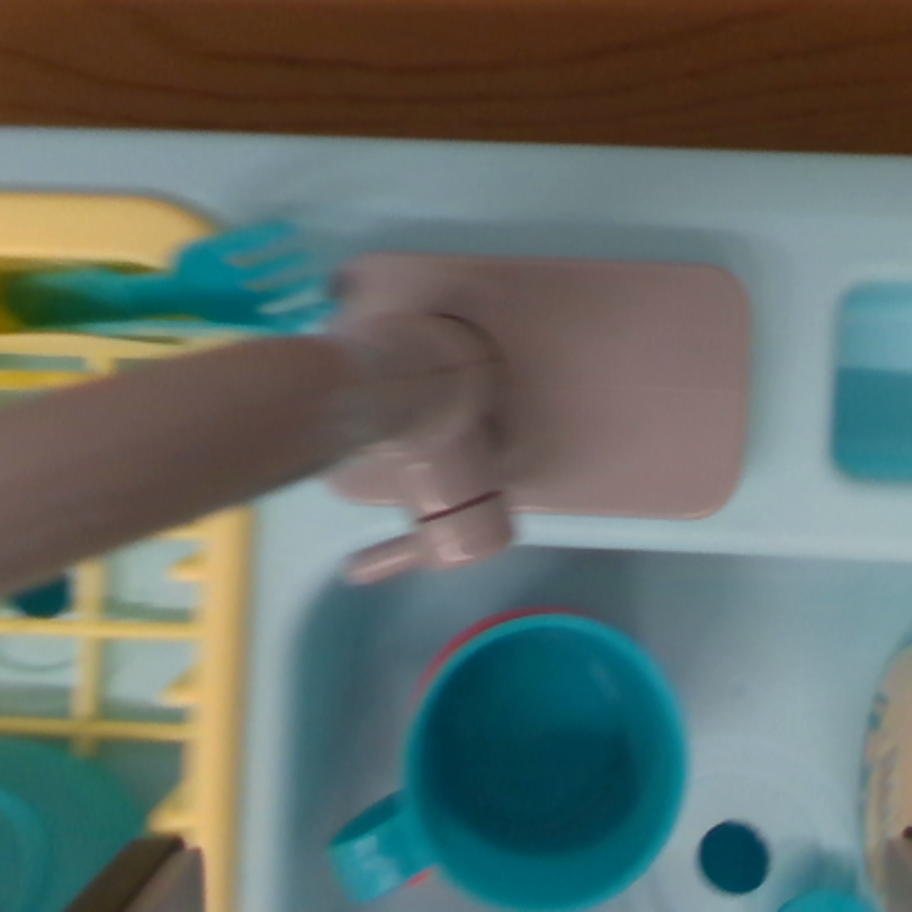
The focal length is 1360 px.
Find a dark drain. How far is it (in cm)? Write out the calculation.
Location: (733, 854)
Edge pixels: (707, 876), (761, 840)
Span in the image = sqrt((761 - 707)^2 + (876 - 840)^2) = 65 px
True span: about 1.6 cm
Depth = focal length * true span / span in the image = 1360 * 1.6 / 65 = 33.5 cm
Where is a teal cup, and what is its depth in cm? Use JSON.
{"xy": [543, 760], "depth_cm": 32.1}
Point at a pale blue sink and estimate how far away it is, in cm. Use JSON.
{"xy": [812, 630], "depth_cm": 33.9}
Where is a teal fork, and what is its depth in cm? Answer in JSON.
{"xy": [193, 283], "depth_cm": 26.3}
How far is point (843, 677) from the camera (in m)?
0.339
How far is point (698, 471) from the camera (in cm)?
26.1
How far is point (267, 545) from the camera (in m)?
0.280
